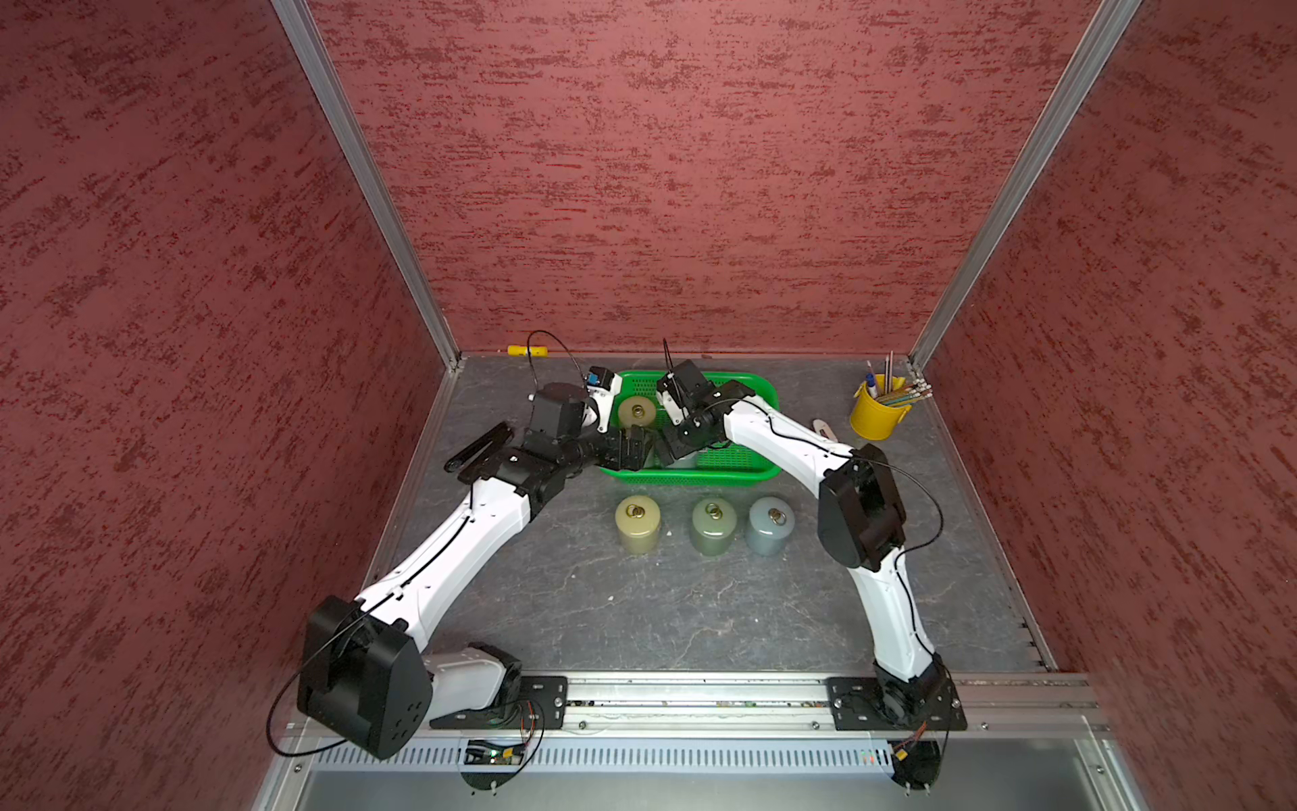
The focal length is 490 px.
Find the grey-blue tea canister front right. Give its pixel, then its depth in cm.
(771, 522), 85.5 cm
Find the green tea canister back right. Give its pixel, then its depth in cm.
(715, 520), 86.0 cm
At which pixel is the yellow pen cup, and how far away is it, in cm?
(874, 420), 103.8 cm
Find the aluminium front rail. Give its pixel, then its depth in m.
(700, 707), 0.768 m
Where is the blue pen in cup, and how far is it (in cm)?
(871, 381), 102.9 cm
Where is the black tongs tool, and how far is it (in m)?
(479, 450), 1.026 m
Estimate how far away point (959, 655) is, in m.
0.812
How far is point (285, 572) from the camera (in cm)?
72.7
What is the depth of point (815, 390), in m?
1.178
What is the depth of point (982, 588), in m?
0.875
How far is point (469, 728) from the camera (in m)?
0.729
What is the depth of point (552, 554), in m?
0.912
